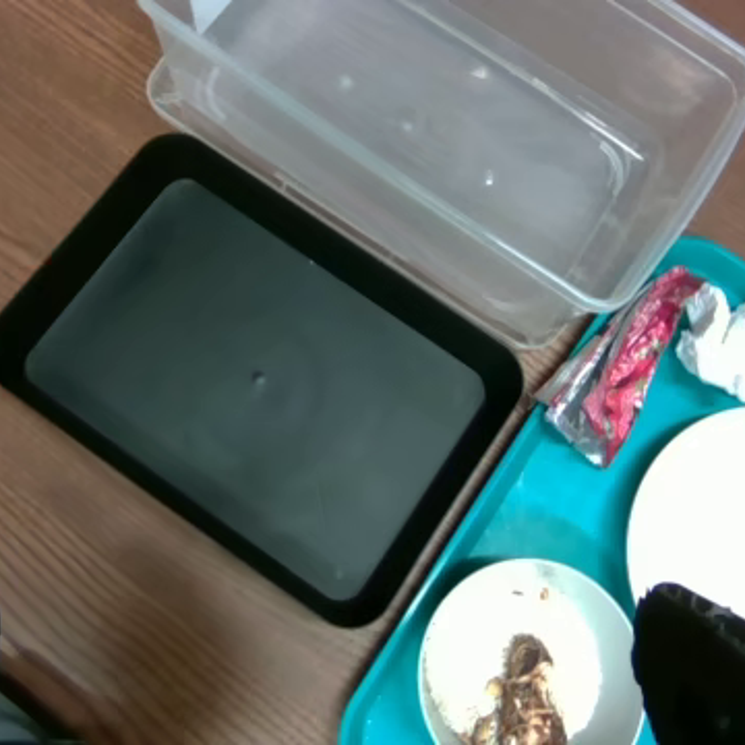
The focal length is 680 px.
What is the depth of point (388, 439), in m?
0.411
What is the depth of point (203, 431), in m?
0.406
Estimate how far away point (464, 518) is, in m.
0.400
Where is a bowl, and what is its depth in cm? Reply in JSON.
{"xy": [526, 597], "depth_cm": 38.4}
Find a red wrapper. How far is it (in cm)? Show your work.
Position in the image: (594, 392)
Edge pixels: (567, 438), (681, 267)
Apparent size = sqrt((681 - 567)**2 + (438 - 267)**2) = 206 px
Real size ~ 12.9 cm
Depth = focal length * real size / apparent size = 680 * 12.9 / 206 = 42.6 cm
